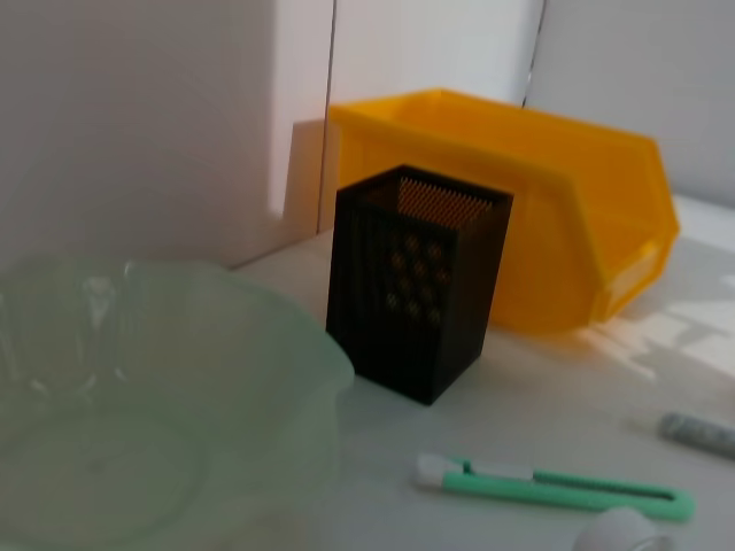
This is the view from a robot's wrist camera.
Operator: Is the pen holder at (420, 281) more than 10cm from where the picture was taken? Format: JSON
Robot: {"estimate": true}
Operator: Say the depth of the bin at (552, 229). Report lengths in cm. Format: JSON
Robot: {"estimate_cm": 40.8}
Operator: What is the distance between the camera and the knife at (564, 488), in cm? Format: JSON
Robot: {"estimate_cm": 31.7}
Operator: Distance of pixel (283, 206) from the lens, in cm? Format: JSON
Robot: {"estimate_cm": 52.2}
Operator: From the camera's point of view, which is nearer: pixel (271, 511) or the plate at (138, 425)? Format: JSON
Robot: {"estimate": "pixel (271, 511)"}
